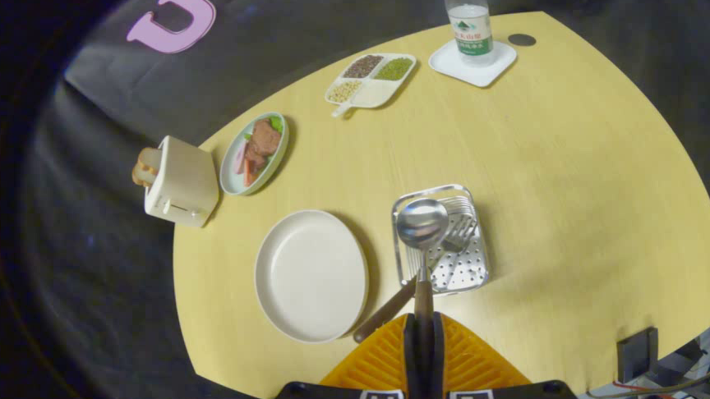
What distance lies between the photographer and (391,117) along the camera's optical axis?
0.418m

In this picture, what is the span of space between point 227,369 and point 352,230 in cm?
48.0

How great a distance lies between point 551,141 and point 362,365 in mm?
348

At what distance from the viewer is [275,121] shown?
1.834ft

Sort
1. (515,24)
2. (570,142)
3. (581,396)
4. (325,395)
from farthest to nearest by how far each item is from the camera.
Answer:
(515,24) > (570,142) > (581,396) > (325,395)

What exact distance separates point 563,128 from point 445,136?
0.548ft

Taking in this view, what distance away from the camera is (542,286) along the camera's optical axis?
0.723 feet

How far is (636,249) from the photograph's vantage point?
0.169m

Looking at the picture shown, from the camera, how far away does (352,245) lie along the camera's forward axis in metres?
0.352

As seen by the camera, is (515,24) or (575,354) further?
(515,24)

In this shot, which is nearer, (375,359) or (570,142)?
(375,359)

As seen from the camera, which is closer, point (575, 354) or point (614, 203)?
point (575, 354)

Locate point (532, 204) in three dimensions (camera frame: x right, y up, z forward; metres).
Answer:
(0.200, -0.004, 0.258)

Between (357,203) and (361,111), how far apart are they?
20.2 centimetres

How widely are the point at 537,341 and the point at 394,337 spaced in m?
0.219

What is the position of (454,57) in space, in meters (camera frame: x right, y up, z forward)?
(0.158, 0.305, 0.404)

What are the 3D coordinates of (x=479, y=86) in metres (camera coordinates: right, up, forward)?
(0.181, 0.210, 0.357)

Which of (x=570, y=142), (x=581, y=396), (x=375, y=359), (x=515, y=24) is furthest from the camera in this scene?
(x=515, y=24)

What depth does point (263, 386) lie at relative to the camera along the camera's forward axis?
0.363 metres

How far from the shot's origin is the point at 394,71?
452 mm

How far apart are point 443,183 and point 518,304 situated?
193mm

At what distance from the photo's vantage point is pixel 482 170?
1.007 feet

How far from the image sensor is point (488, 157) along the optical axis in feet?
1.013
